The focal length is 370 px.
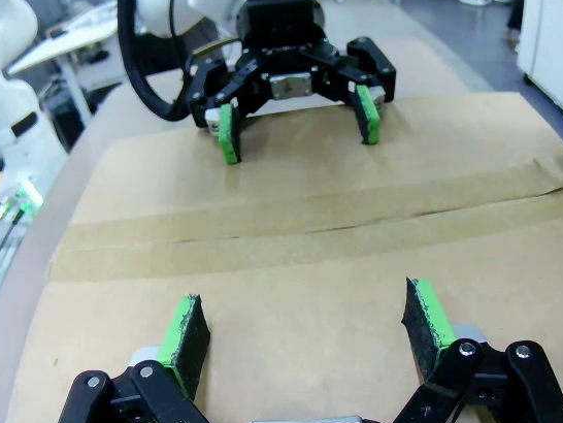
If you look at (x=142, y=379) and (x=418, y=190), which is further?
(x=418, y=190)

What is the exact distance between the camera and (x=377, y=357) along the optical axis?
0.134 m

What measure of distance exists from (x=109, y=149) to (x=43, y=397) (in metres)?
0.198

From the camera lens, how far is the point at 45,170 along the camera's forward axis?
0.576 meters

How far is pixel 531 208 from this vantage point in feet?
0.554

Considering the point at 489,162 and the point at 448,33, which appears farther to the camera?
the point at 448,33

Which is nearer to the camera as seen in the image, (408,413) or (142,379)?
(408,413)

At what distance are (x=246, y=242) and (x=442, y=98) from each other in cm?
18.9

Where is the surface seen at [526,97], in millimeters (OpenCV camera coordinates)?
(1594, -746, 2005)

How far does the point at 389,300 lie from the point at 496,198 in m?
0.090

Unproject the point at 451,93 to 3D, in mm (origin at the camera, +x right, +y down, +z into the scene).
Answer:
(242, -169, 482)

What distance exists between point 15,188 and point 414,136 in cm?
65.7

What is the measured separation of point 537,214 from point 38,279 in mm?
427

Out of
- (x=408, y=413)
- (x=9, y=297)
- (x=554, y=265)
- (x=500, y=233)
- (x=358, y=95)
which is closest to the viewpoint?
(x=408, y=413)

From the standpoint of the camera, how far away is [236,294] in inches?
6.46

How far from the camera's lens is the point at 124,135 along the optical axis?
19.93 inches

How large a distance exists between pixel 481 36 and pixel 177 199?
3.460 meters

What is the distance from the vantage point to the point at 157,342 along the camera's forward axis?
0.490ft

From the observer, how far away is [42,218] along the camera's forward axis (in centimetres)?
40.1

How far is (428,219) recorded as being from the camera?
0.180 metres

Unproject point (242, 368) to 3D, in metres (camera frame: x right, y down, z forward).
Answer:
(-0.015, 0.062, 0.138)

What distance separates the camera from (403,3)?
354.2 cm

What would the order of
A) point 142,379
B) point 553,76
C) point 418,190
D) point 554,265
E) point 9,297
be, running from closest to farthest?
point 142,379 → point 554,265 → point 418,190 → point 9,297 → point 553,76
